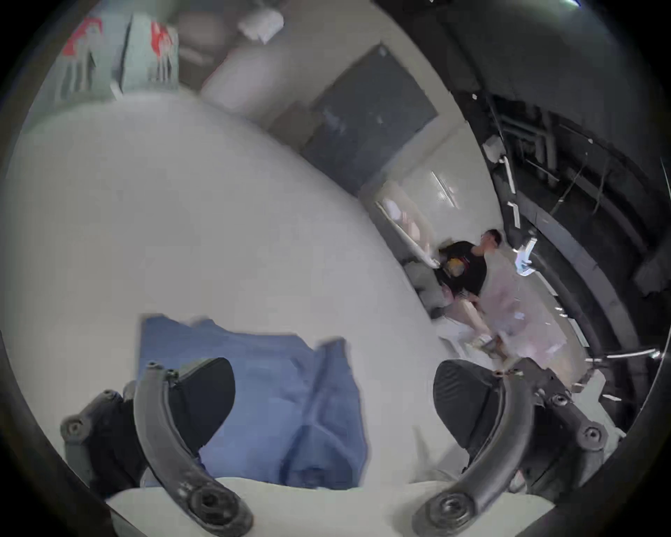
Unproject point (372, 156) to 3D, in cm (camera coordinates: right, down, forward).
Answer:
(55.9, -169.4, 268.6)

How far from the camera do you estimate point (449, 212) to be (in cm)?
369.6

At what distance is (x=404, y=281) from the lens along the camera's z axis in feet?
3.24

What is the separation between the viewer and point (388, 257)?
108.6cm

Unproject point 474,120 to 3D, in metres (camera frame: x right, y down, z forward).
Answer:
(2.504, -2.682, 2.344)

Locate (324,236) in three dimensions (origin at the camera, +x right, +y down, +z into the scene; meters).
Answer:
(-0.035, -0.095, 0.579)

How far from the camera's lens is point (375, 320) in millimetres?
466

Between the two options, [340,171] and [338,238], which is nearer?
[338,238]

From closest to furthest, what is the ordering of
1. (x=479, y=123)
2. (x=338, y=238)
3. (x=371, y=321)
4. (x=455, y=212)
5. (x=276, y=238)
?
(x=276, y=238) → (x=371, y=321) → (x=338, y=238) → (x=479, y=123) → (x=455, y=212)

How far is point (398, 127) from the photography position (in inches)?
94.47

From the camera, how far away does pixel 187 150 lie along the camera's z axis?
33.5 cm

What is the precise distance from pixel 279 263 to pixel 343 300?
159 millimetres

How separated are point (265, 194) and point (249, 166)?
153mm

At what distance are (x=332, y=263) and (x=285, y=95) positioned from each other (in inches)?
102.24

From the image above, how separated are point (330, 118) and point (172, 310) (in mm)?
2885

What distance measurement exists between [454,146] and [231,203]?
152.05 inches

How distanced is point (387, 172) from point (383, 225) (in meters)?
1.05

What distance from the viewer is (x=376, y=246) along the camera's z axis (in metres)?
1.00

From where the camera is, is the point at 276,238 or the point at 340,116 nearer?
the point at 276,238

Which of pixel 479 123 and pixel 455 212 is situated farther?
pixel 455 212

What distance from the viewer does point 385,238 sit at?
96.27 inches

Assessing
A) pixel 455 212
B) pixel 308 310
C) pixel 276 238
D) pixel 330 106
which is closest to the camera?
pixel 308 310

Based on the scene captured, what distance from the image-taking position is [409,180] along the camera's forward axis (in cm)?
307.2
